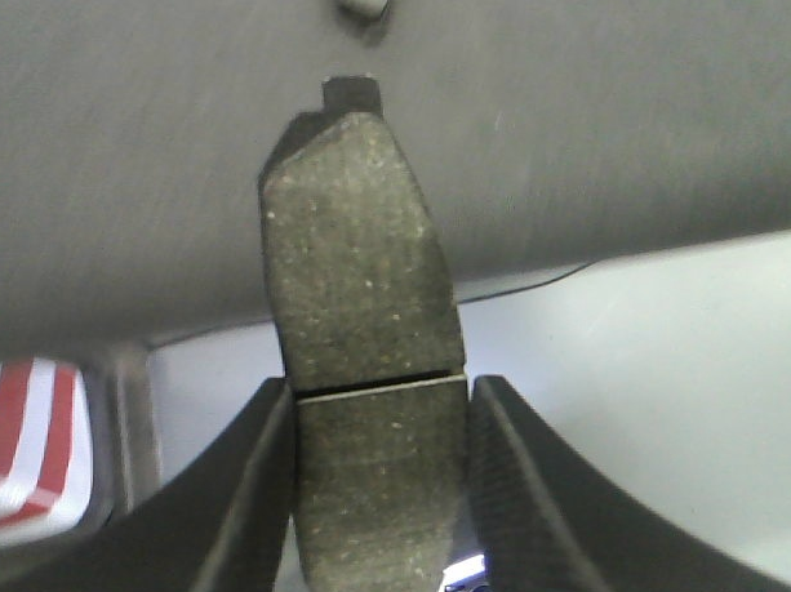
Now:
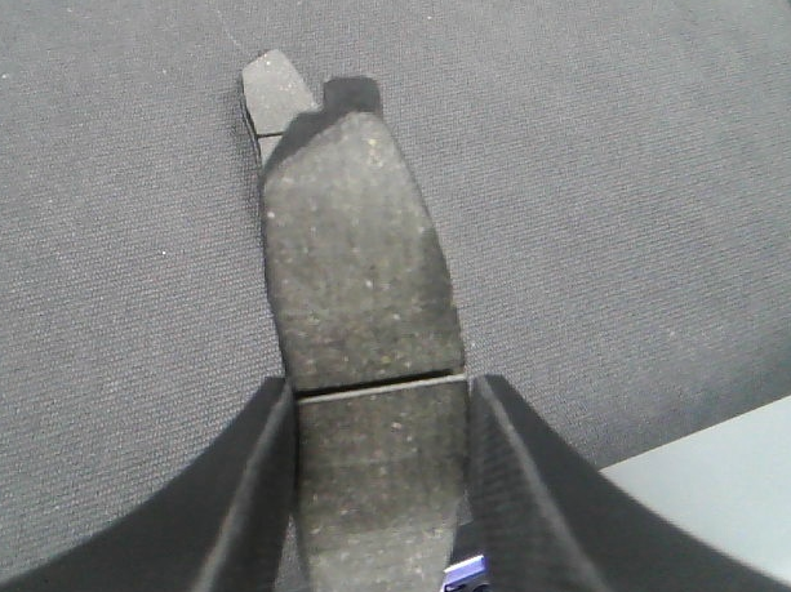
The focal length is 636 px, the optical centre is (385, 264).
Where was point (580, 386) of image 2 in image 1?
[583, 166]
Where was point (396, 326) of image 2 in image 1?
moved
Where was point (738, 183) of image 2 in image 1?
[743, 37]
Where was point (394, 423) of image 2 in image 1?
moved
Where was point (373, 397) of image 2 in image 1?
moved
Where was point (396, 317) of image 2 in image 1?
moved
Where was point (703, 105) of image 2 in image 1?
out of view
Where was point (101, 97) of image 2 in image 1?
out of view
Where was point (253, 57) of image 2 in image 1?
out of view
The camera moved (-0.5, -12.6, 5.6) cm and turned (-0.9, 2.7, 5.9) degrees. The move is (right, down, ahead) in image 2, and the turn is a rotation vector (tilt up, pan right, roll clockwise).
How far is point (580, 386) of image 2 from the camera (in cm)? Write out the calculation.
Same point in image 1: (583, 166)
Lens distortion: small
With the camera's turn undone = (583, 166) rotated by (0.9, -2.7, -5.9) degrees = (540, 139)
Disparity in y = 139 - 386 = -247 px
Pixels from centre = 139 - 264 = -125 px
Depth = (focal length * move down - pixels from centre * move ahead) / disparity = (636 * (-12.6) - (-125) * 5.6) / (-247) = (-8013.6 - (-700)) / (-247) = -7313.6 / (-247) = 29.6 cm
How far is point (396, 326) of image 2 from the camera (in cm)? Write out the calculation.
Same point in image 1: it moved, so can't triangulate
Depth by eye ~ 11.9 cm
